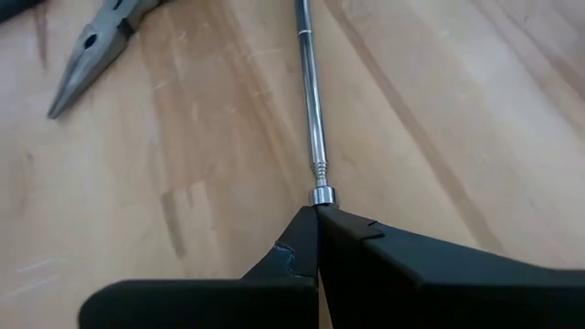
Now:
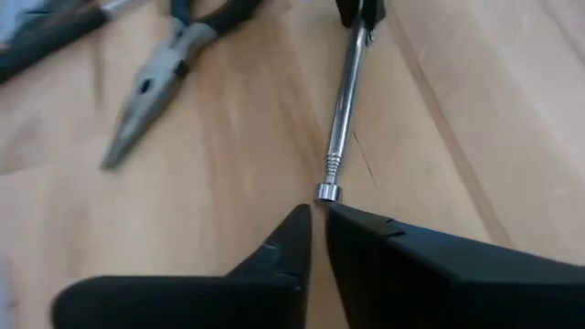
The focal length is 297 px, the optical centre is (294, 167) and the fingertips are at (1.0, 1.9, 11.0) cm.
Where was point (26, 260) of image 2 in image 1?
out of view
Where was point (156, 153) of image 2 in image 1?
[104, 108]
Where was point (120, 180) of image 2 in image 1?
[66, 130]
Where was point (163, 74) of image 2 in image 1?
[107, 31]
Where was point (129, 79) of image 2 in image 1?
[75, 39]
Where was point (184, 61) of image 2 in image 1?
[127, 19]
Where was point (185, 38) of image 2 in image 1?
[127, 2]
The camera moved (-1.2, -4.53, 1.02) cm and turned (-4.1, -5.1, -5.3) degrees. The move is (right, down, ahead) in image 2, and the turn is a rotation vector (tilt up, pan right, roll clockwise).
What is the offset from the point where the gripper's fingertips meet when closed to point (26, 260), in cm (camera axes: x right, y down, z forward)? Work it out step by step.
Match in image 1: out of view, so can't triangulate
Depth ≈ 12.8 cm
Right of the camera ≈ -11.7 cm
Down from the camera ≈ 4.1 cm
From the fingertips = (right, down, depth) - fingertips = (-11.7, 4.1, 12.8) - (1.0, 1.9, 11.0) = (-12.7, 2.2, 1.8) cm
Between the fingers? no
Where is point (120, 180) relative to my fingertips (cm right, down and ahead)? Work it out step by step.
Match in image 1: (66, 130)
Lens distortion: small
With the camera's turn undone = (66, 130) rotated by (4.1, 5.1, 5.3) degrees = (108, 92)
Parallax in y = 92 - 180 = -88 px
Pixels from centre = 92 - 167 = -75 px
Depth = (focal length * move down - pixels from centre * move ahead) / parallax = (297 * (-4.53) - (-75) * 1.02) / (-88) = (-1345.41 - (-76.5)) / (-88) = -1268.91 / (-88) = 14.4 cm
Right of the camera ≈ -8.6 cm
Down from the camera ≈ 0.6 cm
From the fingertips = (right, down, depth) - fingertips = (-8.6, 0.6, 14.4) - (1.0, 1.9, 11.0) = (-9.6, -1.3, 3.4) cm
Between the fingers? no
